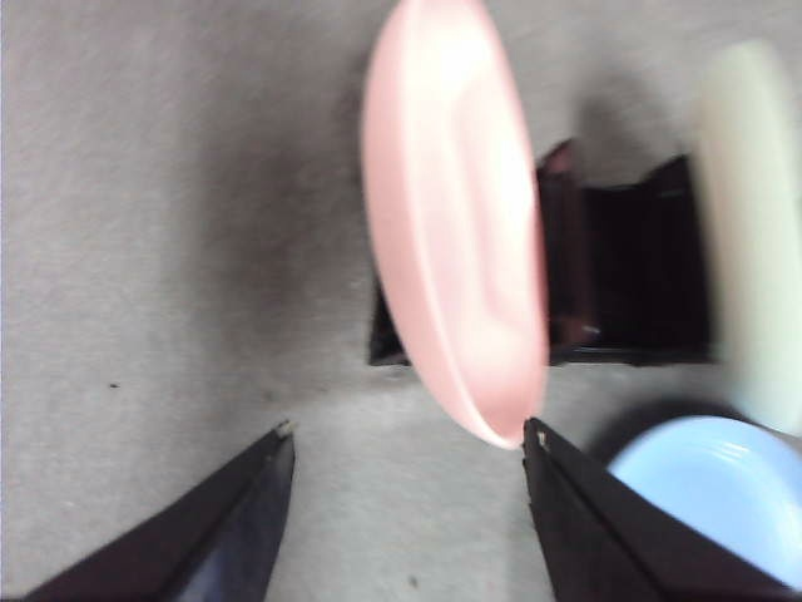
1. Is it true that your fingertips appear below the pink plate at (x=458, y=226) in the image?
Yep
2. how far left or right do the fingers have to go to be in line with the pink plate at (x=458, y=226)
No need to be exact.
2 centimetres to the right
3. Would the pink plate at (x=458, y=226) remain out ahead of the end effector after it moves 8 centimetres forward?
Yep
